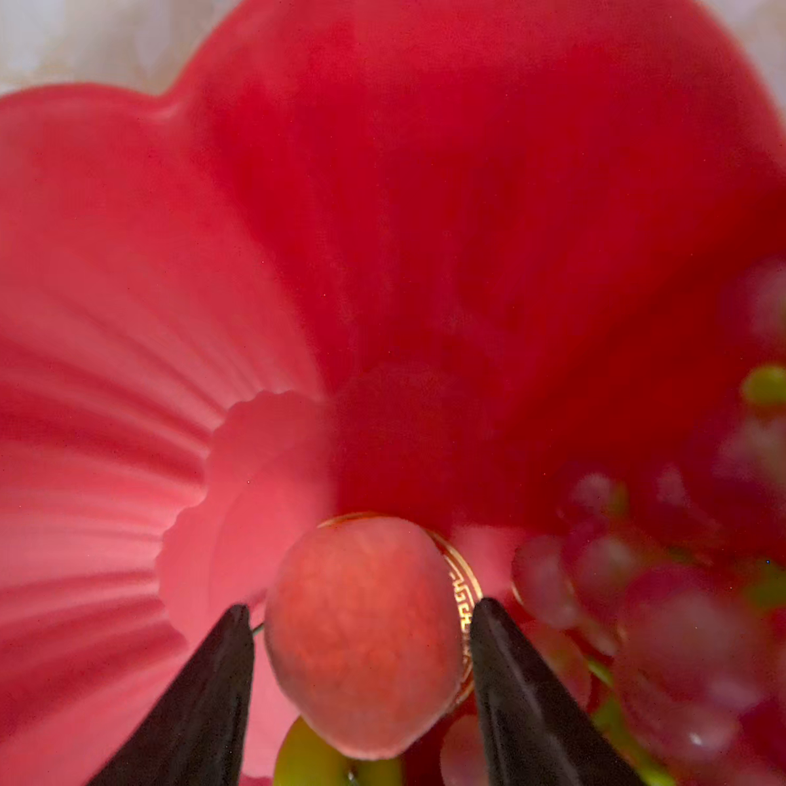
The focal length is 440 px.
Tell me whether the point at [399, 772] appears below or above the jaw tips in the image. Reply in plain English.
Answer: The point at [399, 772] appears below the jaw tips in the image.
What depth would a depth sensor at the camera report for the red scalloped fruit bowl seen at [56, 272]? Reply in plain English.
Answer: It's roughly 3.5 inches from the lens.
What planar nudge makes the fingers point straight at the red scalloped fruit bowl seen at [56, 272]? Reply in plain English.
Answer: About 2.4 inches to the left and 2.5 inches up.
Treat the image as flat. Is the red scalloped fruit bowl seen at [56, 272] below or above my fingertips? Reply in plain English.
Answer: In the image, the red scalloped fruit bowl seen at [56, 272] is above the fingertips.
